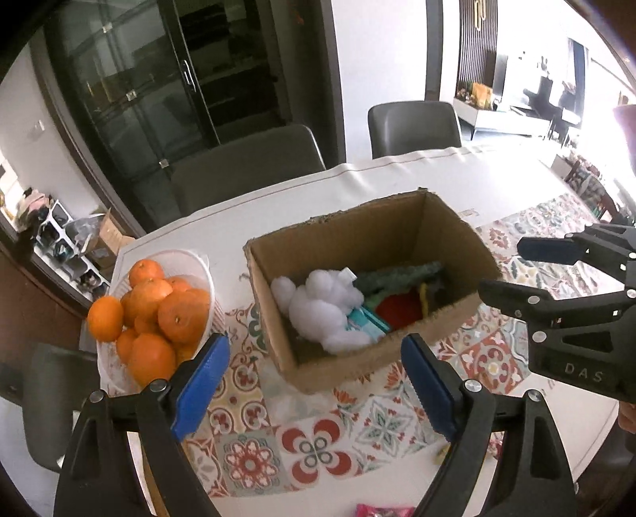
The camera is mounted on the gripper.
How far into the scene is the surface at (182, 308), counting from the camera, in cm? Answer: I'd estimate 25.8 cm.
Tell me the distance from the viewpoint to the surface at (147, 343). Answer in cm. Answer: Depth: 22.9 cm.
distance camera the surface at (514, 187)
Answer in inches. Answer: The camera is 19.5 in from the surface at (514, 187).
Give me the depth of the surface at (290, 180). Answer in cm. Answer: The camera is 56.7 cm from the surface at (290, 180).
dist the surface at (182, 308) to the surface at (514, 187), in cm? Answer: The distance is about 78.8 cm.
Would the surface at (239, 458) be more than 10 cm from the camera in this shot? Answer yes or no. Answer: yes
